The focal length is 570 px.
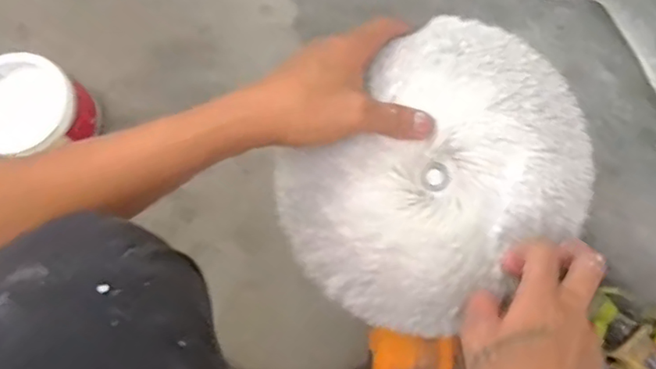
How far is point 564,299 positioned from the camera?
367 millimetres

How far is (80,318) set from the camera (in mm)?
243

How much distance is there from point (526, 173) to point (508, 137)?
0.03 metres

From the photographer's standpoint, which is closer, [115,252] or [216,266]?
[115,252]

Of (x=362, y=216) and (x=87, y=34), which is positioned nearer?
(x=362, y=216)

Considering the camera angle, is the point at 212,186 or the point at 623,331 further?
the point at 212,186

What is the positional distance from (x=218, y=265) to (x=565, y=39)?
46.6 centimetres

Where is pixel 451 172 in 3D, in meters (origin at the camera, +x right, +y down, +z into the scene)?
(0.094, -0.009, 0.430)

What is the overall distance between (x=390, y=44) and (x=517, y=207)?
154mm

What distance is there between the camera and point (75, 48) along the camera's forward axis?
68.9 centimetres

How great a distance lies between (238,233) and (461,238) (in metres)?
0.28

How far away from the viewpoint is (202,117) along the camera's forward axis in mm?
359

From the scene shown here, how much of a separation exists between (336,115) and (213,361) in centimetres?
17.8

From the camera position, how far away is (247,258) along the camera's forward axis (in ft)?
2.06

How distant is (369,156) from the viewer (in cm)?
42.1

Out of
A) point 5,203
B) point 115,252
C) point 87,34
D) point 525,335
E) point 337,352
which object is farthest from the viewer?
point 87,34

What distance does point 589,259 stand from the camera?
1.261 feet

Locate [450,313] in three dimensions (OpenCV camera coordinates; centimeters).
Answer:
(9.3, 9.7, 42.6)

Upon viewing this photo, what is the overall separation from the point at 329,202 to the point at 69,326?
0.718ft

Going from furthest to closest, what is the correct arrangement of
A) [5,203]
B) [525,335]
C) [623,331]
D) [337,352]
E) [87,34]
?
[87,34] > [337,352] > [623,331] > [525,335] > [5,203]

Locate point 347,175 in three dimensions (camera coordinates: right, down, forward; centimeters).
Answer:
(1.5, -0.7, 42.3)

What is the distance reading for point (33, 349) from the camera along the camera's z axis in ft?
0.77

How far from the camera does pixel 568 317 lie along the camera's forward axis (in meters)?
0.36
